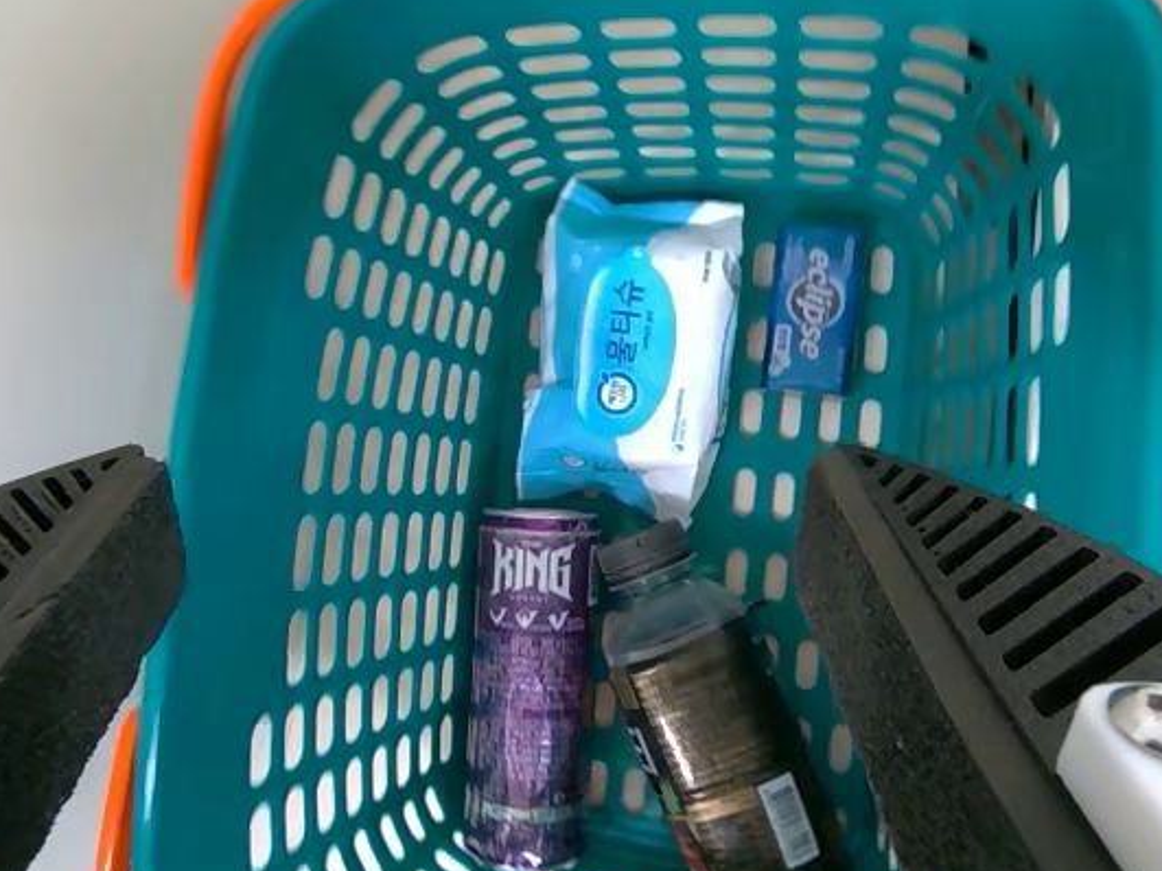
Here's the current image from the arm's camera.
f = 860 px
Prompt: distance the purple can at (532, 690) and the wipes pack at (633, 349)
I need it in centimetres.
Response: 15 cm

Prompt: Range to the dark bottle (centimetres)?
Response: 33 cm

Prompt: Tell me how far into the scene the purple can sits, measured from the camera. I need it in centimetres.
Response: 36 cm

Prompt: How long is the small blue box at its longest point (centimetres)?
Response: 7 cm

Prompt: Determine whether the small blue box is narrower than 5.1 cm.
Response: yep

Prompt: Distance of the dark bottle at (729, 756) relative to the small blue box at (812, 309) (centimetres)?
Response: 19 cm

